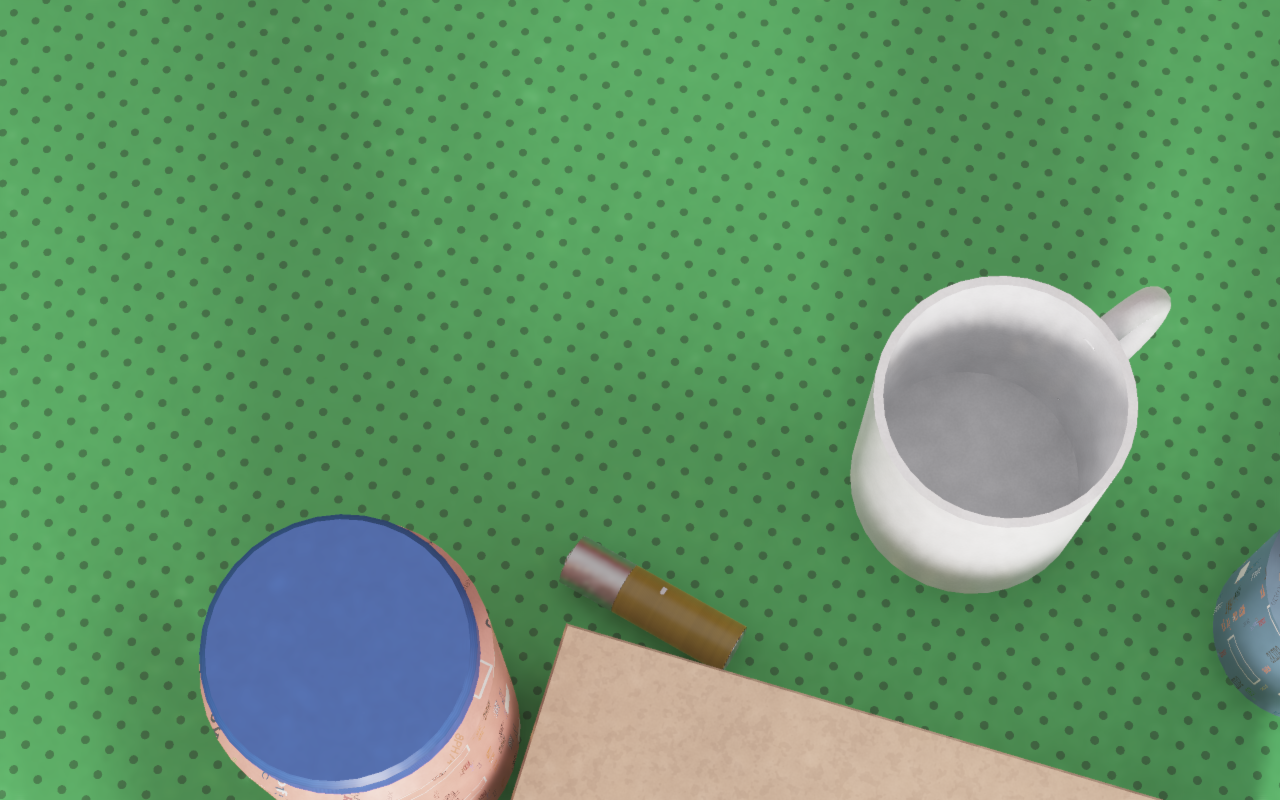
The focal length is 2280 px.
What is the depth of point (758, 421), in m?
0.818
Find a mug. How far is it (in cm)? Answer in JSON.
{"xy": [996, 428], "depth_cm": 81.2}
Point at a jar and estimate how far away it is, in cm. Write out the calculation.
Position in the image: (357, 668)
Edges: (199, 656), (502, 656)
Apparent size = 502 - 199 = 303 px
Physical size ~ 8.6 cm
Depth = focal length * physical size / apparent size = 2280 * 8.6 / 303 = 64.7 cm
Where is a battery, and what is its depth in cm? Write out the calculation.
Position in the image: (652, 603)
Edges: (567, 556), (735, 650)
Apparent size = sqrt((735 - 567)**2 + (650 - 556)**2) = 193 px
Physical size ~ 6.6 cm
Depth = focal length * physical size / apparent size = 2280 * 6.6 / 193 = 78.0 cm
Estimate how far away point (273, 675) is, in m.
0.640
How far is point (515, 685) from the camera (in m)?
0.791
